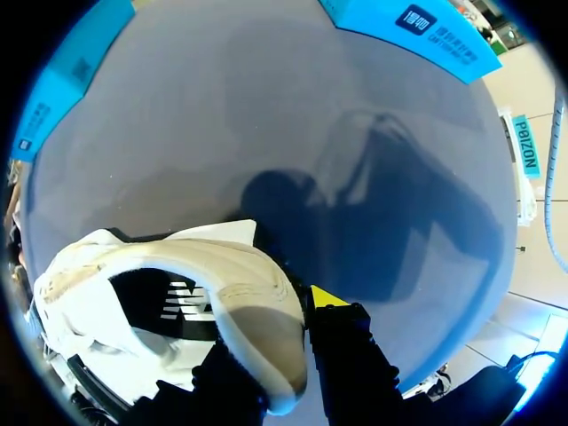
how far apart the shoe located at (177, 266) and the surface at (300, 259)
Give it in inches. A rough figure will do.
4 inches
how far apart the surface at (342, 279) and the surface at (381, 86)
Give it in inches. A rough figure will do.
9 inches
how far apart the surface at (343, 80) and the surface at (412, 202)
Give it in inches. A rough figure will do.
6 inches
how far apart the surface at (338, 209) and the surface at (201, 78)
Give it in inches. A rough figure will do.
7 inches
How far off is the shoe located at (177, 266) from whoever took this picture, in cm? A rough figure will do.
8 centimeters
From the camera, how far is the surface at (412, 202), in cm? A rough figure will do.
17 centimeters
